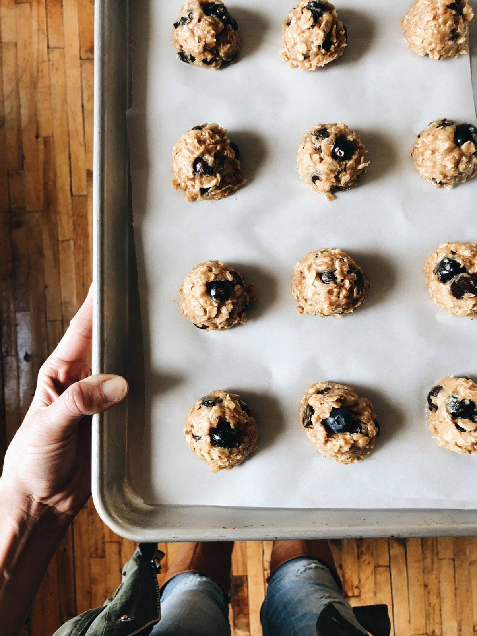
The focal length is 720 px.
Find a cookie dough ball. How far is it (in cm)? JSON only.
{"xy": [221, 431], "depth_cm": 40.8}
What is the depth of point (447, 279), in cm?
41.4
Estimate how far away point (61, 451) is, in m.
0.43
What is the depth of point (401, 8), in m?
0.43
